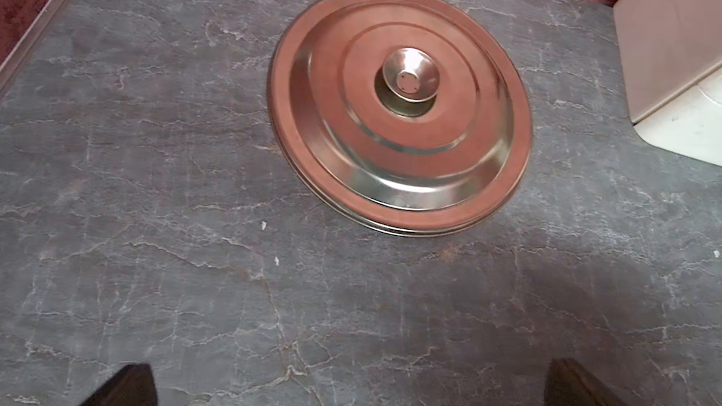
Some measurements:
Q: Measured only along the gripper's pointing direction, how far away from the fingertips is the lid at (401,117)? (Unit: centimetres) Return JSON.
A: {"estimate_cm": 28}
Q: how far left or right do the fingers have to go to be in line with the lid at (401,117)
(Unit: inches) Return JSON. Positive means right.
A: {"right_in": 2}
